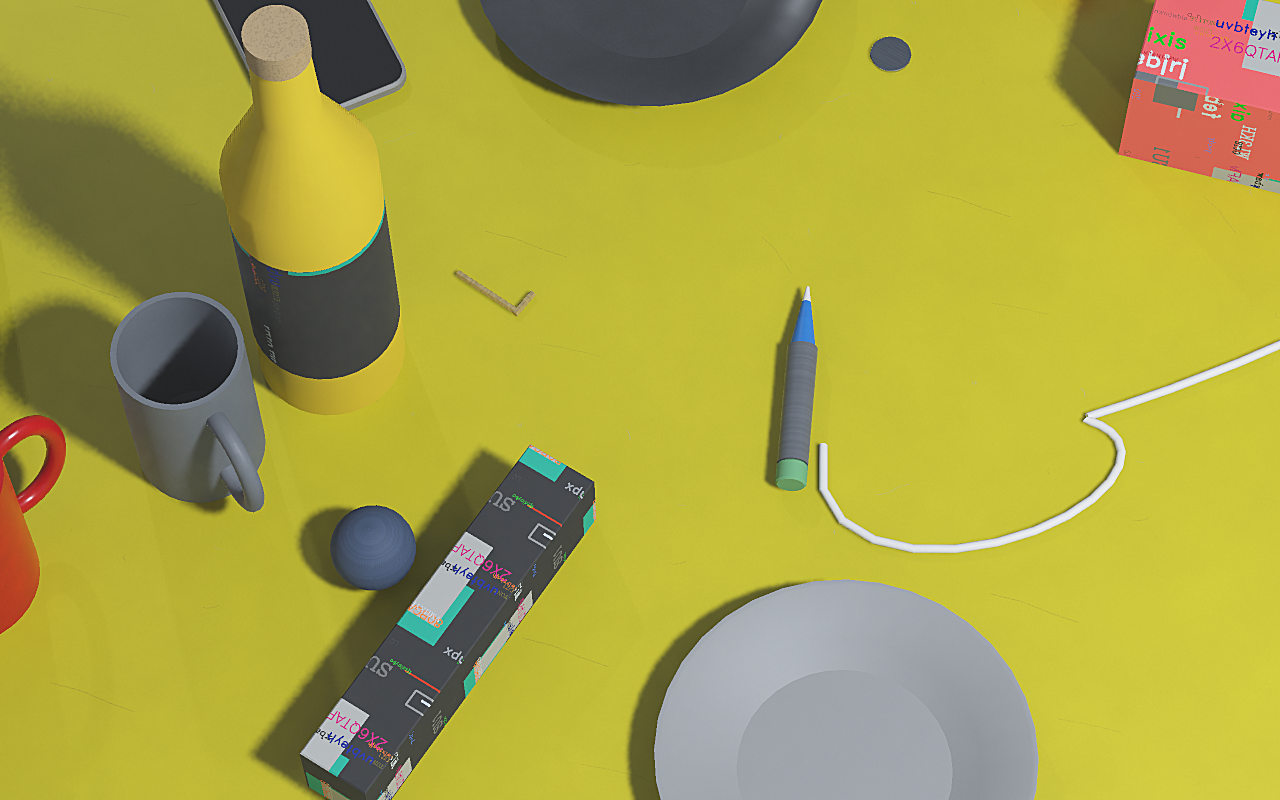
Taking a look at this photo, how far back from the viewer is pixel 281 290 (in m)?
1.78

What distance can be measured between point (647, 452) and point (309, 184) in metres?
0.27

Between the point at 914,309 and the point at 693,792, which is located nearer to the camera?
the point at 693,792

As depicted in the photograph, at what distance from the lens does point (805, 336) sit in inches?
74.64

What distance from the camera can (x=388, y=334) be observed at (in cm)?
185.8

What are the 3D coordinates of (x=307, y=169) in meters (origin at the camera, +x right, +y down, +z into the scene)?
(-0.155, -0.107, 1.706)

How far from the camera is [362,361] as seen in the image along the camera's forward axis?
6.083 feet

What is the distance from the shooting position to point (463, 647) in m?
1.78

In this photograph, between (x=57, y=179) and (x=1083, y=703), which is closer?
(x=1083, y=703)

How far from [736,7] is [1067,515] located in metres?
0.35

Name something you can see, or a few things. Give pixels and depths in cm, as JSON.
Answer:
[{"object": "hex key", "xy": [495, 296], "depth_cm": 192.1}, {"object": "ball", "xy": [373, 547], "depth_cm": 181.4}]

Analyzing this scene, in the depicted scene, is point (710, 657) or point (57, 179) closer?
point (710, 657)

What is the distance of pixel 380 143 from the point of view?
1.97 metres

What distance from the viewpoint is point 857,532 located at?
73.07 inches

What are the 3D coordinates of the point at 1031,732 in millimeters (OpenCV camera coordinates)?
(190, 161, 1783)

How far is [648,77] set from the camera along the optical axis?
197.3 centimetres

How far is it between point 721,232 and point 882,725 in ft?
0.96

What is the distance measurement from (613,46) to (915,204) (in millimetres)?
188
